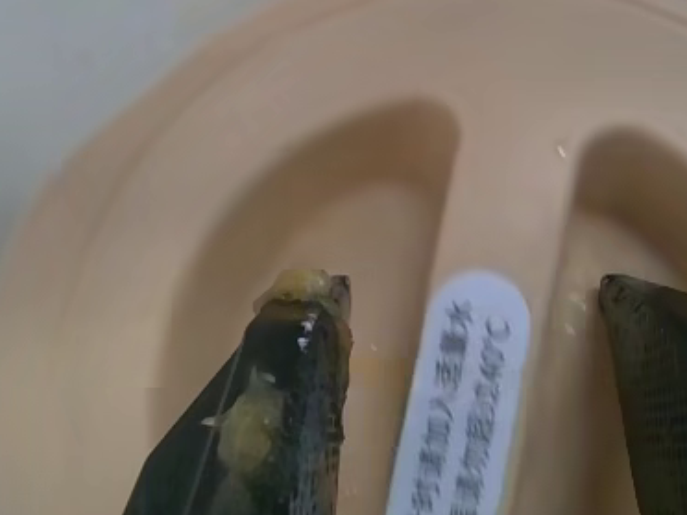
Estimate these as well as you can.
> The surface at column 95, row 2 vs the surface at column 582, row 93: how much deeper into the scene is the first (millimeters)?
49 millimeters.
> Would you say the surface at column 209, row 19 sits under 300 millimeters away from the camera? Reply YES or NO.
YES.
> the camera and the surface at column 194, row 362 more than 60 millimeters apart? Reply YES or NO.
YES.
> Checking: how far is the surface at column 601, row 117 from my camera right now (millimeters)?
94 millimeters.
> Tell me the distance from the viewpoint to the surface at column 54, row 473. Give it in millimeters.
99 millimeters.
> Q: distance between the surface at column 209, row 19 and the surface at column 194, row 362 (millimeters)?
71 millimeters.
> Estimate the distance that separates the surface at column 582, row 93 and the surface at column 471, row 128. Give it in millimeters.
16 millimeters.
